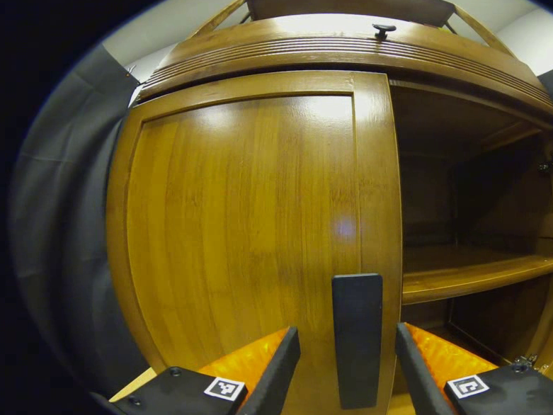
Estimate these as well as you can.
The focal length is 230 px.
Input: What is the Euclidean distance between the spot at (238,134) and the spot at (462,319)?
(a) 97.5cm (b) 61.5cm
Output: b
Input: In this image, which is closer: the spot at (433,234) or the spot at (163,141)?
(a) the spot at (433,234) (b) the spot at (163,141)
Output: b
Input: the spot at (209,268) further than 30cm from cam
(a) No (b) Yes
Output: a
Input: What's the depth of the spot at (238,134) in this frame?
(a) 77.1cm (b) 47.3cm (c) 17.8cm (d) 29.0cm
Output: c
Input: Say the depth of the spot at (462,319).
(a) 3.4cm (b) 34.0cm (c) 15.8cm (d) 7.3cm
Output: b
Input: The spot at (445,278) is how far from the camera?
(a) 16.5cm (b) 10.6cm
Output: a
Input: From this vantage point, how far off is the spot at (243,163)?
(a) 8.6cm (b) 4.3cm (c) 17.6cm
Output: c
